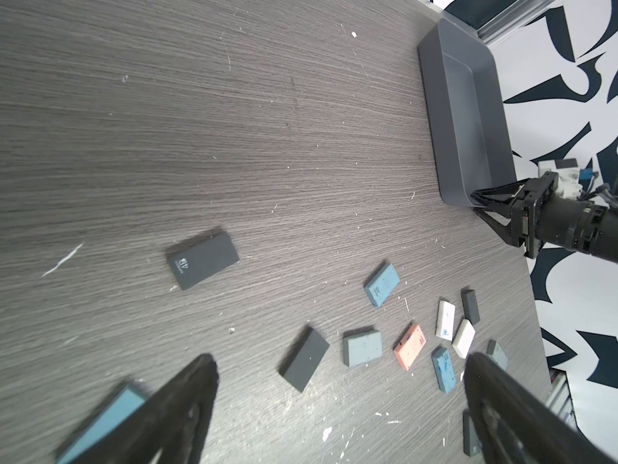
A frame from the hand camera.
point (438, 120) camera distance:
371 millimeters
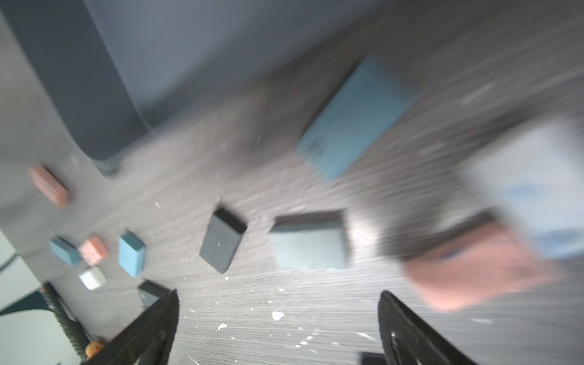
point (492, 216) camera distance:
84 millimeters
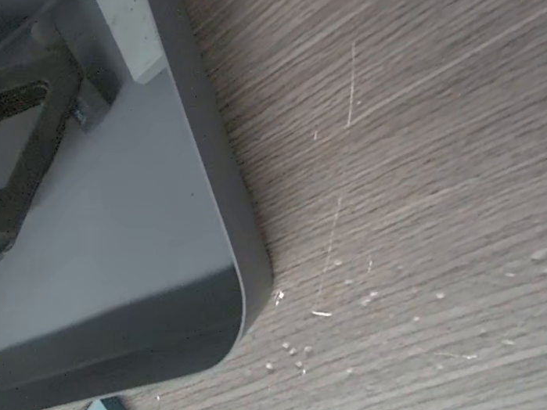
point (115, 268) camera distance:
254 millimeters
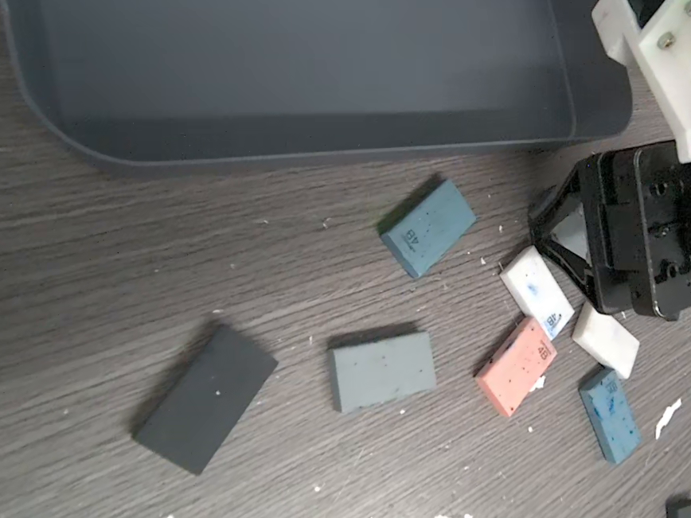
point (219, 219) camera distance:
236 millimeters
